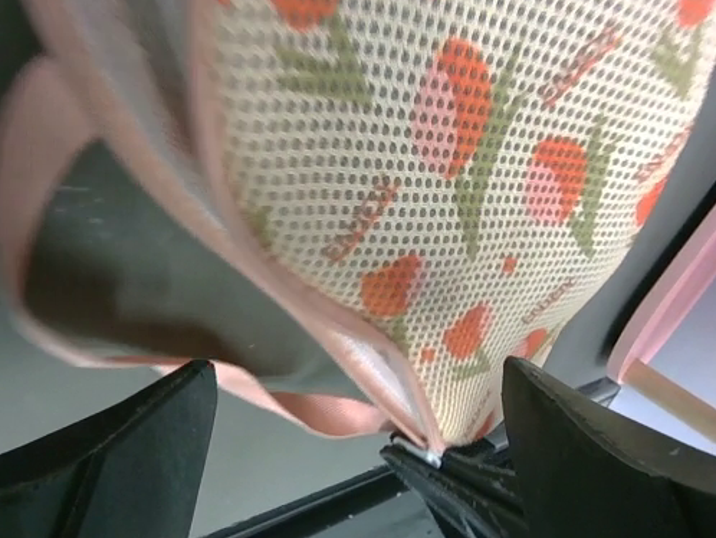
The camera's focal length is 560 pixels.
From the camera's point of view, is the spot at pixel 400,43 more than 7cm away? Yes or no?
Yes.
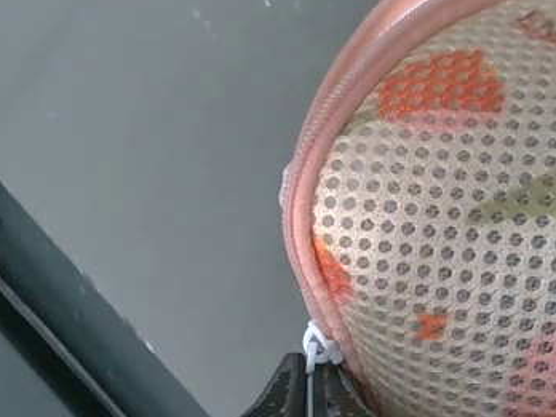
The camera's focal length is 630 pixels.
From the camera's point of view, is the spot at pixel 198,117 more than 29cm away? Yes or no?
No.
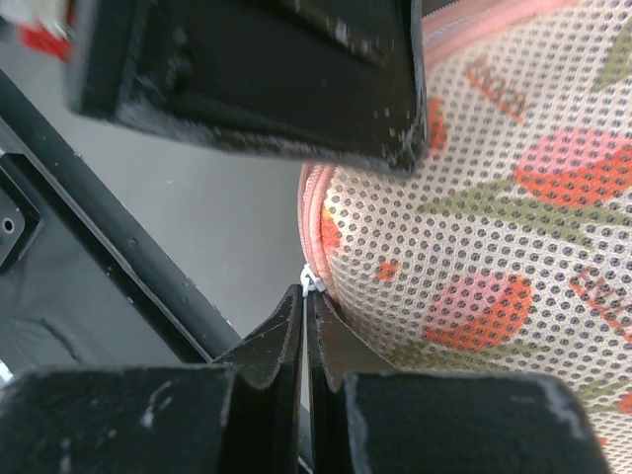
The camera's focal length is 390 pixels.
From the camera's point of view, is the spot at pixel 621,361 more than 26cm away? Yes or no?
No.
